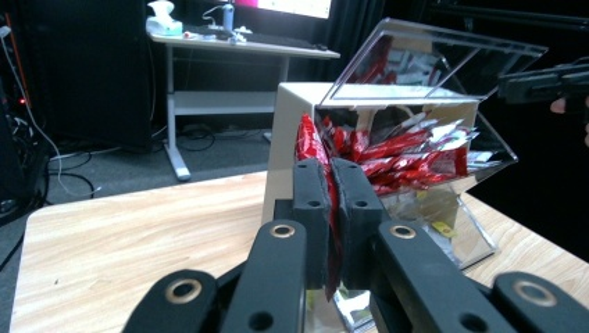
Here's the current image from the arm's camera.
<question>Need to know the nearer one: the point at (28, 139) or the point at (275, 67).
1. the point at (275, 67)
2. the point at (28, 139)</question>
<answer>2.</answer>
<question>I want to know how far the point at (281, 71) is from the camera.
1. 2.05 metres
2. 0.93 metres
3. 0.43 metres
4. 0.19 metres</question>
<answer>1.</answer>
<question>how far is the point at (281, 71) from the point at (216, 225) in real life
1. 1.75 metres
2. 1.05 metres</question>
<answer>1.</answer>
